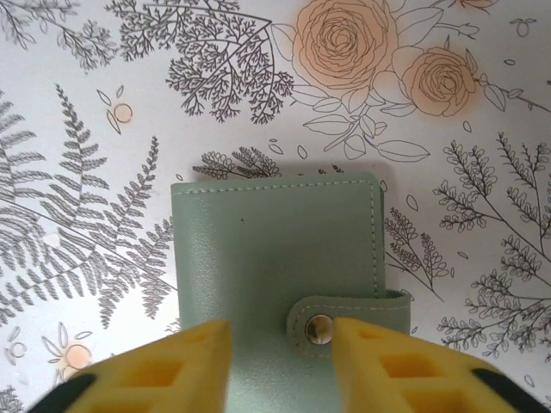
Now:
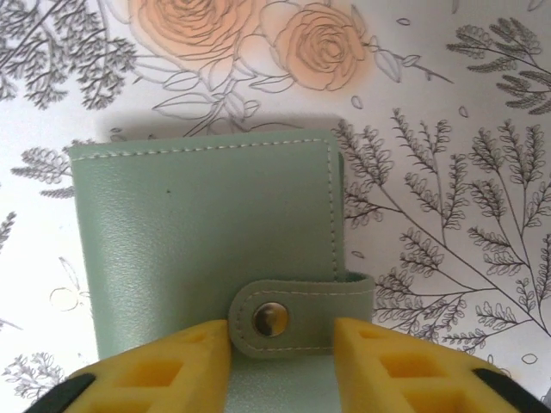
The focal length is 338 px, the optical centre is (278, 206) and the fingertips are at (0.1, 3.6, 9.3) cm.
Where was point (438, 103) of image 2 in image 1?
[538, 129]
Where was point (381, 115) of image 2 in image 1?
[488, 138]
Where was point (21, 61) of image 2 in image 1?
[210, 87]
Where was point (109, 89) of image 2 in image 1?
[272, 108]
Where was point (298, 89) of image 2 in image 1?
[419, 114]
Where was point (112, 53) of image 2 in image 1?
[276, 82]
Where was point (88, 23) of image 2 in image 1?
[261, 60]
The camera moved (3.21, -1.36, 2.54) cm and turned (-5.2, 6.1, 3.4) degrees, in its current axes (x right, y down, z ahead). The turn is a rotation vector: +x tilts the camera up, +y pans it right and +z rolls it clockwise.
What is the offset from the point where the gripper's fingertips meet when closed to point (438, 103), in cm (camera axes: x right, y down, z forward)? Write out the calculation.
Same point in image 1: (538, 129)
Lens distortion: small
Without the rotation = (538, 129) rotated by (5.2, -6.1, -3.4) degrees = (485, 89)
Shift in x = 485 - 438 = 47 px
Pixels from centre = 485 - 278 = 207 px
Depth = (focal length × move right - pixels from centre × move ahead) / shift = (338 × 3.21 - 207 × 2.54) / 47 = (1084.98 - 525.78) / 47 = 559.2 / 47 = 11.9 cm
Right of the camera = (x - centre x) × depth / focal length = (438 - 278) × 11.9 / 338 = 5.6 cm
Down from the camera = (y - centre y) × depth / focal length = (103 - 206) × 11.9 / 338 = -3.6 cm
Offset = (right, down, depth) - fingertips = (5.6, -3.6, 11.9) - (0.1, 3.6, 9.3) = (5.5, -7.2, 2.6) cm
Between the fingers? no
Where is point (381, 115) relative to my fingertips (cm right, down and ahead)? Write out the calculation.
Same point in image 1: (488, 138)
Lens distortion: small
Without the rotation = (488, 138) rotated by (5.2, -6.1, -3.4) degrees = (440, 99)
Shift in x = 440 - 381 = 59 px
Pixels from centre = 440 - 278 = 162 px
Depth = (focal length × move right - pixels from centre × move ahead) / shift = (338 × 3.21 - 162 × 2.54) / 59 = (1084.98 - 411.48) / 59 = 673.5 / 59 = 11.4 cm
Right of the camera = (x - centre x) × depth / focal length = (381 - 278) × 11.4 / 338 = 3.5 cm
Down from the camera = (y - centre y) × depth / focal length = (115 - 206) × 11.4 / 338 = -3.1 cm
Offset = (right, down, depth) - fingertips = (3.5, -3.1, 11.4) - (0.1, 3.6, 9.3) = (3.4, -6.7, 2.1) cm
Between the fingers? no
